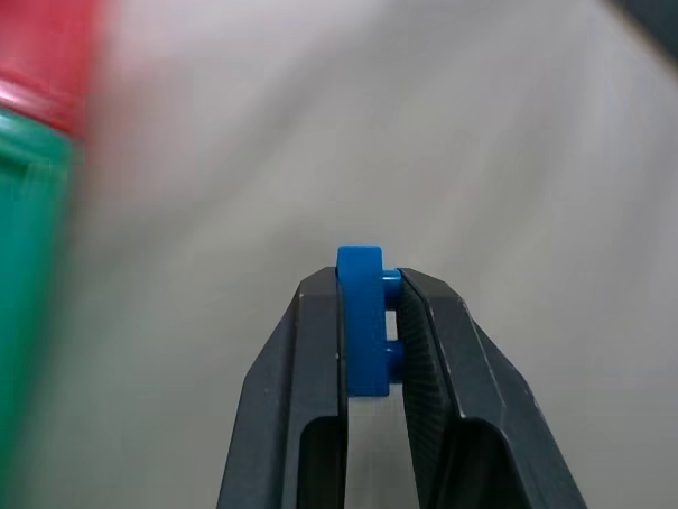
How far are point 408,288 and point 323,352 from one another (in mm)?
28

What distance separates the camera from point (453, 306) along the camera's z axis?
7.6cm

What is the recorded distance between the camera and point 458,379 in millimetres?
63

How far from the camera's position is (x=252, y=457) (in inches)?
2.26

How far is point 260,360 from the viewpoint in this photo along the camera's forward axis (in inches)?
2.71

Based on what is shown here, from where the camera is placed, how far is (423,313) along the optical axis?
0.08m

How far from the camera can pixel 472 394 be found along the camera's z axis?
62 mm

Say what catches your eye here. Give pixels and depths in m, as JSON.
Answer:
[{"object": "small blue block", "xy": [363, 321], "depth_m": 0.088}]

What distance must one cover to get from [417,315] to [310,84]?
0.12 metres

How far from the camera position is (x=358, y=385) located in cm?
8.4

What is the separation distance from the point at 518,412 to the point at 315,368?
0.03 m

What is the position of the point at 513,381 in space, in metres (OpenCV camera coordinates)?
(0.025, 0.019, 0.064)

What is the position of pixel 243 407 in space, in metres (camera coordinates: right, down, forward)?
(-0.013, 0.022, 0.062)

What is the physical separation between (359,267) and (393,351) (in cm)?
1.9

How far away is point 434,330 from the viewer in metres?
0.07
